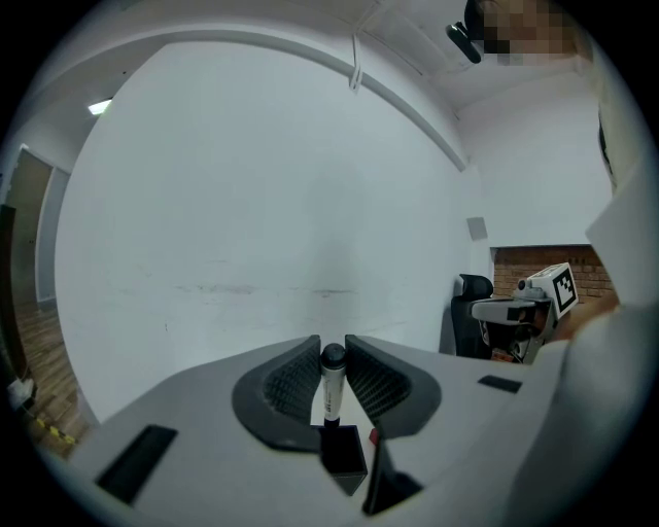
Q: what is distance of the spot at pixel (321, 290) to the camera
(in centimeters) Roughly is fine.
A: Its depth is about 46 cm.
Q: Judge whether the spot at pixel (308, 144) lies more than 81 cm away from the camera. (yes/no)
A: no
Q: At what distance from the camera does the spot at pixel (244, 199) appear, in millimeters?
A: Maybe 359 mm.
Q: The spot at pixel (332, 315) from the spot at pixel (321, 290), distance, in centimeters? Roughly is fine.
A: That's roughly 9 cm.
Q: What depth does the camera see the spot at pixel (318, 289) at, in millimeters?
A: Around 456 mm.
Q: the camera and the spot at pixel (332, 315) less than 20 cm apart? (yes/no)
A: no
